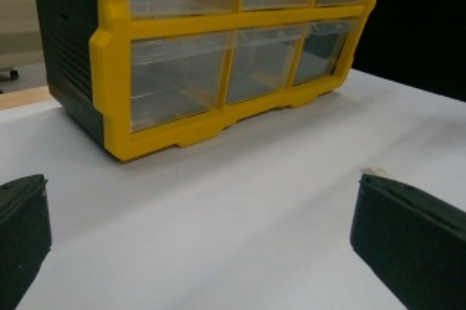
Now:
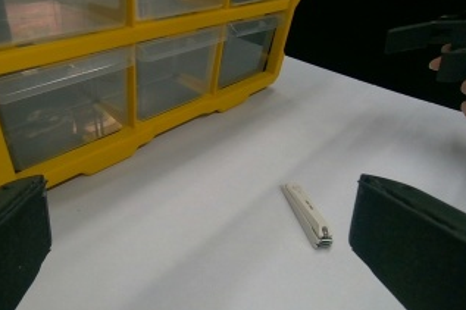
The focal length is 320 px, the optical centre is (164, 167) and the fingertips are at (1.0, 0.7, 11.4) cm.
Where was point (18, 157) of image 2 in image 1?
[134, 120]
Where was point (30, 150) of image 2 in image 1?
[140, 116]
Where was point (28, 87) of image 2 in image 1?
[156, 53]
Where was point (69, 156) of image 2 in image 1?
[170, 126]
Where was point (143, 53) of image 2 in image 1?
[243, 38]
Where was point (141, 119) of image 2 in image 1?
[228, 103]
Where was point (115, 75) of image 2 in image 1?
[208, 62]
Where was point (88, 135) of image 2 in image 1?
[182, 112]
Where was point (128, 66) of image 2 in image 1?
[228, 49]
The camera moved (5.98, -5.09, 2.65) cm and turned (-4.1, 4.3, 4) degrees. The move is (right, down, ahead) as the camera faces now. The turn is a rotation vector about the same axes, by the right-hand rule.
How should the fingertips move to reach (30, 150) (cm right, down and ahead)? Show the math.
Same point in image 1: (140, 116)
Lens distortion: small
Without the rotation = (140, 116) rotated by (4.1, -4.3, -4) degrees = (111, 94)
Disparity in x = 111 - 30 = 81 px
Pixels from centre = 111 - 164 = -53 px
Depth = (focal length × move right - pixels from centre × move ahead) / disparity = (320 × 5.98 - (-53) × 2.65) / 81 = (1913.6 - (-140.45)) / 81 = 2054.05 / 81 = 25.4 cm
Right of the camera = (x - centre x) × depth / focal length = (30 - 164) × 25.4 / 320 = -10.6 cm
Down from the camera = (y - centre y) × depth / focal length = (150 - 167) × 25.4 / 320 = -1.3 cm
Offset = (right, down, depth) - fingertips = (-10.6, -1.3, 25.4) - (1.0, 0.7, 11.4) = (-11.6, -2.0, 14.0) cm
Would closing now pinch that exact spot? no
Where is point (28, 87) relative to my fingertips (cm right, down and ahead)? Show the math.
Same point in image 1: (156, 53)
Lens distortion: small
Without the rotation = (156, 53) rotated by (4.1, -4.3, -4) degrees = (122, 27)
Disparity in x = 122 - 28 = 94 px
Pixels from centre = 122 - 164 = -42 px
Depth = (focal length × move right - pixels from centre × move ahead) / disparity = (320 × 5.98 - (-42) × 2.65) / 94 = (1913.6 - (-111.3)) / 94 = 2024.9 / 94 = 21.5 cm
Right of the camera = (x - centre x) × depth / focal length = (28 - 164) × 21.5 / 320 = -9.1 cm
Down from the camera = (y - centre y) × depth / focal length = (87 - 167) × 21.5 / 320 = -5.4 cm
Offset = (right, down, depth) - fingertips = (-9.1, -5.4, 21.5) - (1.0, 0.7, 11.4) = (-10.1, -6.1, 10.1) cm
Would closing now pinch that exact spot? no
